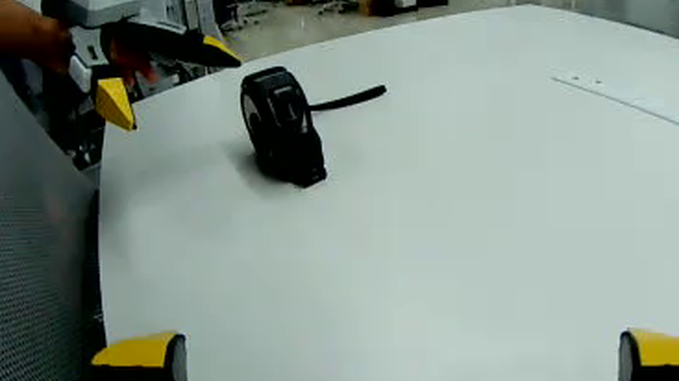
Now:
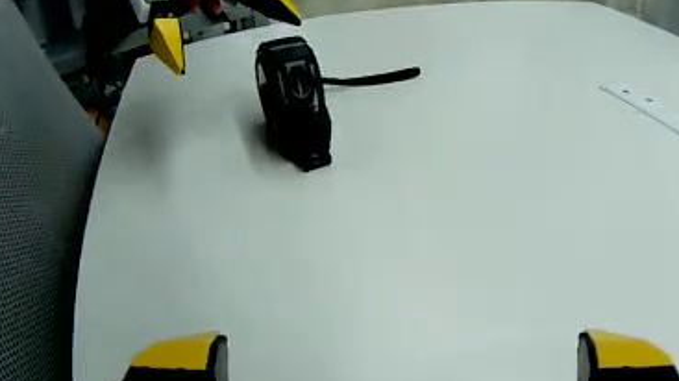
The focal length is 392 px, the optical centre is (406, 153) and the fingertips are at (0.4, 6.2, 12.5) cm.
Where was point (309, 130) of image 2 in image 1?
[304, 149]
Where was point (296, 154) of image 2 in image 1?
[293, 173]
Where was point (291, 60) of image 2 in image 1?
[278, 87]
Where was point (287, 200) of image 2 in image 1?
[293, 214]
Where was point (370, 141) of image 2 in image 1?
[357, 154]
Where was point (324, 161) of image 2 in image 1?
[321, 175]
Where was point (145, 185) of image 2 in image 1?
[147, 221]
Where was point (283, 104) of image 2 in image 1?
[276, 128]
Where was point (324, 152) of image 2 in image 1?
[321, 167]
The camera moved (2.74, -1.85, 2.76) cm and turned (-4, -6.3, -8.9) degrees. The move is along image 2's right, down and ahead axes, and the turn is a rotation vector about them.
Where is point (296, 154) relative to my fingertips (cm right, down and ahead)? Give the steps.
In image 1: (293, 173)
Lens distortion: small
With the camera's turn undone = (293, 173) rotated by (4, 6.3, 8.9) degrees = (339, 132)
Disparity in x = 339 - 296 = 43 px
Pixels from centre = 339 - 406 = -67 px
Depth = (focal length × move right - pixels from centre × move ahead) / disparity = (392 × 2.74 - (-67) × 2.76) / 43 = (1074.08 - (-184.92)) / 43 = 1259 / 43 = 29.3 cm
Right of the camera ≈ -8.4 cm
Down from the camera ≈ 0.1 cm
Offset = (right, down, depth) - fingertips = (-8.4, 0.1, 29.3) - (0.4, 6.2, 12.5) = (-8.8, -6.1, 16.8) cm
If I closed now, would that point be between the fingertips? no
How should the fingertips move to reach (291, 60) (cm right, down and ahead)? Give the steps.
In image 1: (278, 87)
Lens distortion: small
With the camera's turn undone = (278, 87) rotated by (4, 6.3, 8.9) degrees = (336, 45)
Disparity in x = 336 - 291 = 45 px
Pixels from centre = 336 - 406 = -70 px
Depth = (focal length × move right - pixels from centre × move ahead) / disparity = (392 × 2.74 - (-70) × 2.76) / 45 = (1074.08 - (-193.2)) / 45 = 1267.28 / 45 = 28.2 cm
Right of the camera ≈ -8.8 cm
Down from the camera ≈ -7.2 cm
Offset = (right, down, depth) - fingertips = (-8.8, -7.2, 28.2) - (0.4, 6.2, 12.5) = (-9.2, -13.4, 15.7) cm
If I closed now, would that point be between the fingertips? no
